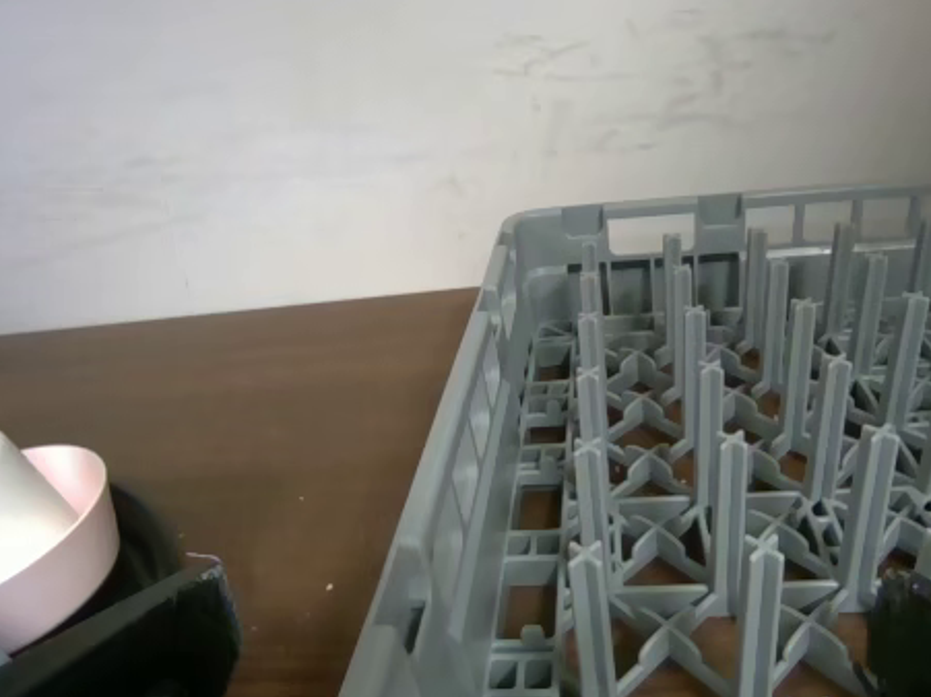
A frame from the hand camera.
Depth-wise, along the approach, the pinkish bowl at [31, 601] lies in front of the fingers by 14.8 cm.
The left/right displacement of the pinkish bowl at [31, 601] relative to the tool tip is 23.1 cm to the left.
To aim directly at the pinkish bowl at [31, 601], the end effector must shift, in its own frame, down.
